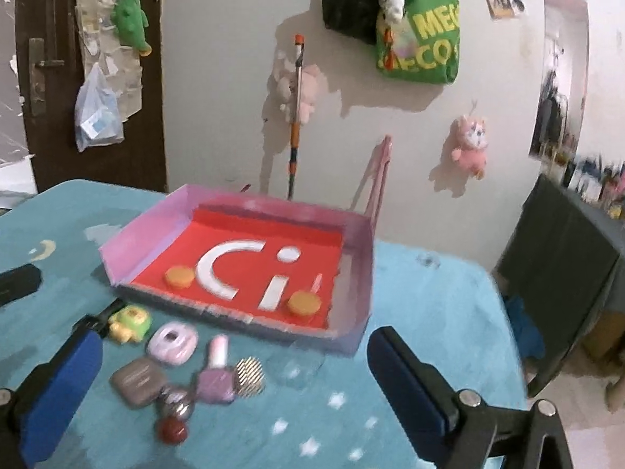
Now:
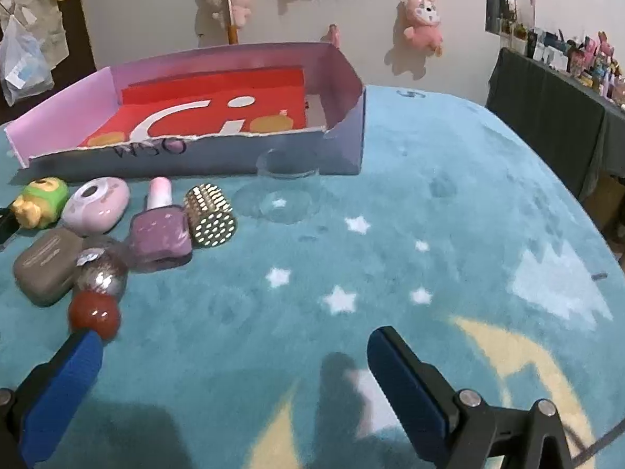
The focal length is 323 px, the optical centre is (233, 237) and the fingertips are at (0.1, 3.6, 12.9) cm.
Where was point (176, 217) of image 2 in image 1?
[228, 379]
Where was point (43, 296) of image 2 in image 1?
[136, 405]
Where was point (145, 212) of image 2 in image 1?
[208, 369]
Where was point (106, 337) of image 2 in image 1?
[177, 442]
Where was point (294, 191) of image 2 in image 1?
[306, 363]
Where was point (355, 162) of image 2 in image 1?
[351, 352]
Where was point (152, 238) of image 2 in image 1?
[212, 390]
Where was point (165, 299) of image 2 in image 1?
[213, 425]
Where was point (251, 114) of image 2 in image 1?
[293, 274]
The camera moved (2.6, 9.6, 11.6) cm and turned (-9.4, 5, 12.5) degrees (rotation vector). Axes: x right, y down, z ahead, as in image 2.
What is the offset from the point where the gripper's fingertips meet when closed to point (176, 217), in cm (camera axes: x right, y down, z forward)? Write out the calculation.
Match in image 1: (228, 379)
Lens distortion: too large to triangulate
Depth: about 18.1 cm
Right of the camera = (x - centre x) * depth / focal length = (176 - 233) * 18.1 / 323 = -3.2 cm
Down from the camera = (y - centre y) * depth / focal length = (217 - 237) * 18.1 / 323 = -1.1 cm
Offset = (right, down, depth) - fingertips = (-3.2, -1.1, 18.1) - (0.1, 3.6, 12.9) = (-3.3, -4.7, 5.2) cm
Between the fingers? no
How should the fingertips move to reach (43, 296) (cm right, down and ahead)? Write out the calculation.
Match in image 1: (136, 405)
Lens distortion: too large to triangulate
Depth: about 15.6 cm
Right of the camera: about -10.6 cm
Down from the camera: about 3.3 cm
Offset = (right, down, depth) - fingertips = (-10.6, 3.3, 15.6) - (0.1, 3.6, 12.9) = (-10.7, -0.3, 2.7) cm
Between the fingers? no
